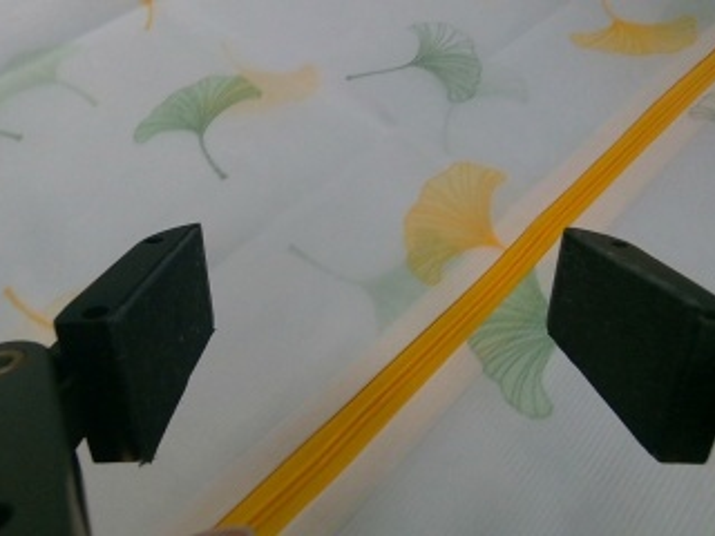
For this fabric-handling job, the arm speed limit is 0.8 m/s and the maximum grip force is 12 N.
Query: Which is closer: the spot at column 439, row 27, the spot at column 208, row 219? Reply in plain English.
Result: Of the spot at column 439, row 27 and the spot at column 208, row 219, the camera is closer to the spot at column 208, row 219.
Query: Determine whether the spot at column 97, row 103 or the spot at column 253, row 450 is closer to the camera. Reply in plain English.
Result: Of the two, the spot at column 97, row 103 and the spot at column 253, row 450, the one nearest the camera is the spot at column 253, row 450.
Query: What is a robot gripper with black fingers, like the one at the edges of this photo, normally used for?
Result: Grasping and holding objects
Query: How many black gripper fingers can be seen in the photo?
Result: There are two black gripper fingers.
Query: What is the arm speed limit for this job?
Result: 0.8 m/s
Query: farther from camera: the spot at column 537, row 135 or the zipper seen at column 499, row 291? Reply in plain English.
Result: Looking at the spot at column 537, row 135 and the zipper seen at column 499, row 291, the one further back is the spot at column 537, row 135.
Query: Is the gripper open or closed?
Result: The gripper is open.
